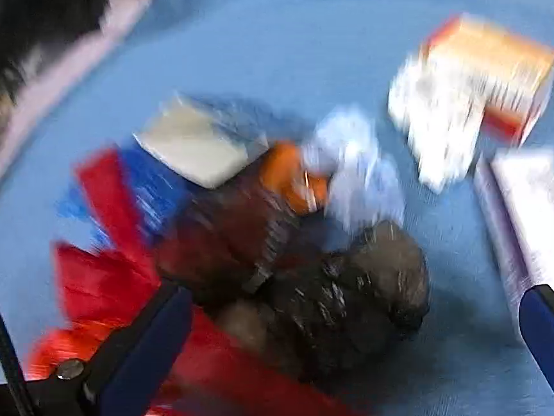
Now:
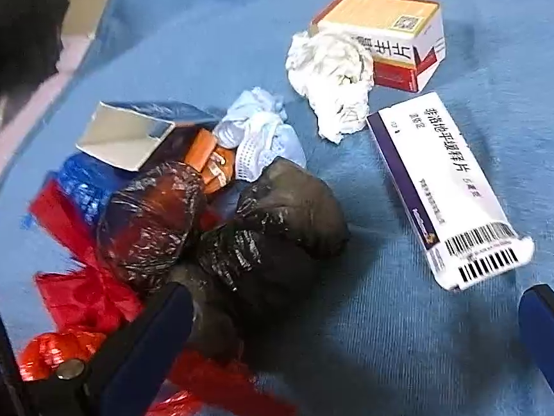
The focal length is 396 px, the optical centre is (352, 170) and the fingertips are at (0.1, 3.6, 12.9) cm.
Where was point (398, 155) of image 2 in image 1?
[508, 218]
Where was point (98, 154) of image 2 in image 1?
[163, 156]
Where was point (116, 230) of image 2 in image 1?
[182, 246]
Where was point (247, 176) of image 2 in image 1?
[339, 214]
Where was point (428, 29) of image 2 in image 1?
[545, 83]
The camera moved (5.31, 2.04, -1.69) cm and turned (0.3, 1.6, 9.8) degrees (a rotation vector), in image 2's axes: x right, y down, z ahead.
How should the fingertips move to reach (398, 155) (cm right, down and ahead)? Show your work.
Match in image 1: (508, 218)
Lens distortion: too large to triangulate
Depth by eye ≈ 19.9 cm
Right of the camera = (x - centre x) × depth / focal length = (398 - 352) × 19.9 / 396 = 2.3 cm
Down from the camera = (y - centre y) × depth / focal length = (155 - 170) × 19.9 / 396 = -0.8 cm
From the fingertips = (right, down, depth) - fingertips = (2.3, -0.8, 19.9) - (0.1, 3.6, 12.9) = (2.2, -4.4, 7.0) cm
Between the fingers? no
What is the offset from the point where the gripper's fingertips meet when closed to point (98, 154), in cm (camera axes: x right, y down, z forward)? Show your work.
Match in image 1: (163, 156)
Lens distortion: too large to triangulate
Depth by eye ≈ 20.9 cm
Right of the camera ≈ -15.8 cm
Down from the camera ≈ -1.0 cm
From the fingertips = (right, down, depth) - fingertips = (-15.8, -1.0, 20.9) - (0.1, 3.6, 12.9) = (-15.9, -4.6, 8.0) cm
Between the fingers? no
